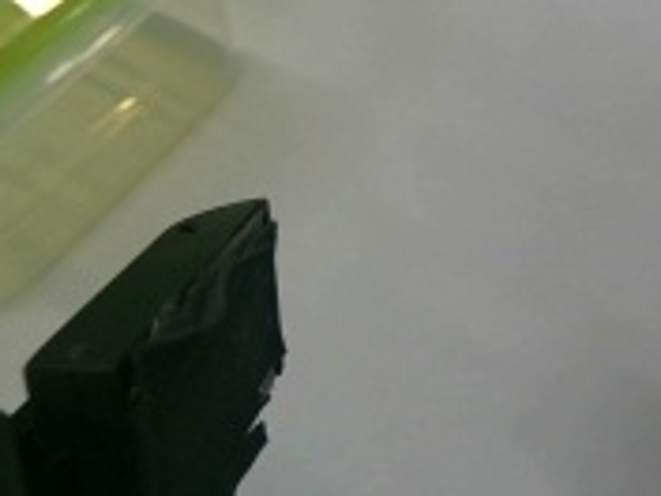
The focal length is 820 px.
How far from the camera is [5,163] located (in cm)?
20.5

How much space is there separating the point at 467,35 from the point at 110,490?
0.478ft

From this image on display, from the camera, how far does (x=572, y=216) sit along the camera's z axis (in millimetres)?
157

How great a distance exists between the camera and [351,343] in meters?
0.157

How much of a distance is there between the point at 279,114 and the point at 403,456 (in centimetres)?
8.7

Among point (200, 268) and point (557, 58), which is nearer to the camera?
point (200, 268)

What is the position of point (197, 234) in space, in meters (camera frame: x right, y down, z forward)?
(-0.013, -0.002, 0.091)

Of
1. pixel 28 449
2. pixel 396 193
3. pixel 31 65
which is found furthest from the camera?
pixel 396 193

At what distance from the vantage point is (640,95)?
0.168m

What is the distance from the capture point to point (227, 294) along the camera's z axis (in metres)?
0.086

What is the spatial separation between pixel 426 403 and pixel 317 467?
21mm

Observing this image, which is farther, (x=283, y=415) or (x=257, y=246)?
(x=283, y=415)

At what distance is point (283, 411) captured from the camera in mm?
153

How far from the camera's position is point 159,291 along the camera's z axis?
0.080m

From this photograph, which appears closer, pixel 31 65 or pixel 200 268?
pixel 200 268

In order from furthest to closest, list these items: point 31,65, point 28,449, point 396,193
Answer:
point 396,193 → point 31,65 → point 28,449

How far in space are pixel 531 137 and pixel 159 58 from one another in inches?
3.81

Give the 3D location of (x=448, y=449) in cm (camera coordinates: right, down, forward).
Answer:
(2.1, 3.5, 14.1)

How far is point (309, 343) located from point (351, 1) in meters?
0.094

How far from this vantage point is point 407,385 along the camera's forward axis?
5.88 inches

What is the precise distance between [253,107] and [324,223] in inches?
1.56

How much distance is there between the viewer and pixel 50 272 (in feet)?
0.613

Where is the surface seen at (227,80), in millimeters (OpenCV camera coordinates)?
(-24, -40, 203)
